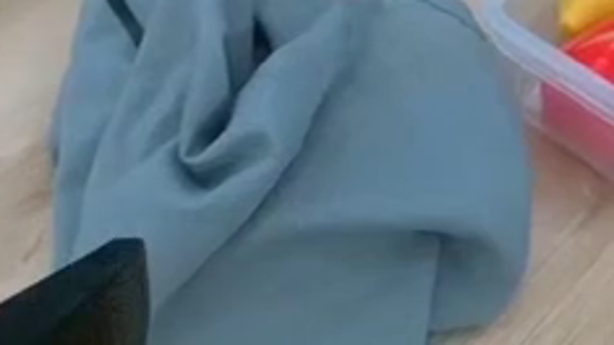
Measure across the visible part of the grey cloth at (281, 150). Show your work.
True size ≈ 18.6 cm
Endpoints: (50, 138), (528, 163)
Apparent size = √((528 − 50)² + (163 − 138)²) = 479 px
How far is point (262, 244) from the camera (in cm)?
29.2
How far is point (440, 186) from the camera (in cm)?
30.5
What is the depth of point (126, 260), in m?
0.099
